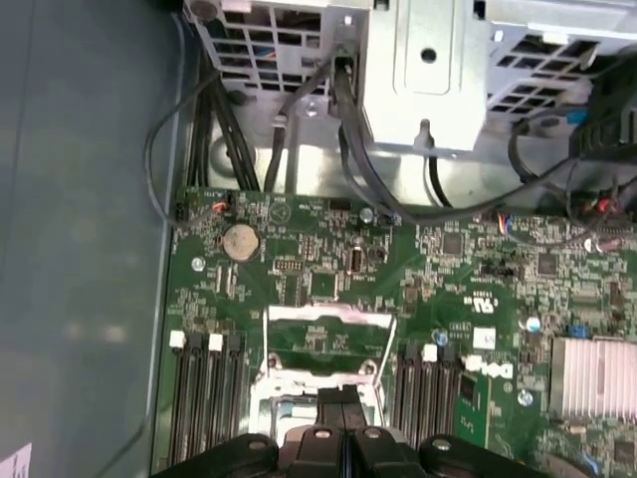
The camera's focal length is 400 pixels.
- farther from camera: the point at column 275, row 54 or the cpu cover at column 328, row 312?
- the cpu cover at column 328, row 312
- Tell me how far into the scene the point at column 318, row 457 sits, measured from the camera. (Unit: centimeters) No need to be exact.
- ~9 centimeters
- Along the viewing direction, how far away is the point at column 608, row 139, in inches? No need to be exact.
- ~7 inches
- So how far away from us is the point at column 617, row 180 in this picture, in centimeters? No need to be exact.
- ~23 centimeters
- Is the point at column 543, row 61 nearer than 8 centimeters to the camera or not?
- nope
